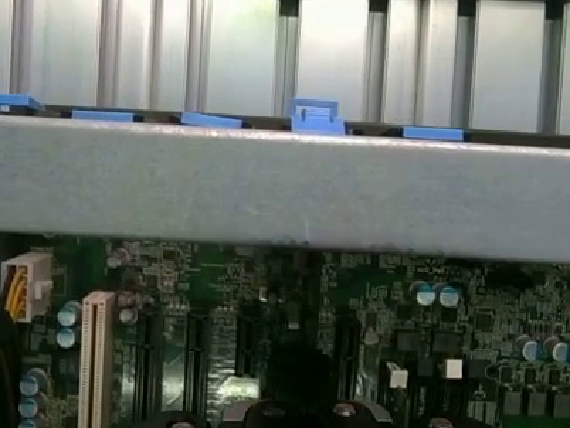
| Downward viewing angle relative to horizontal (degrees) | 85 |
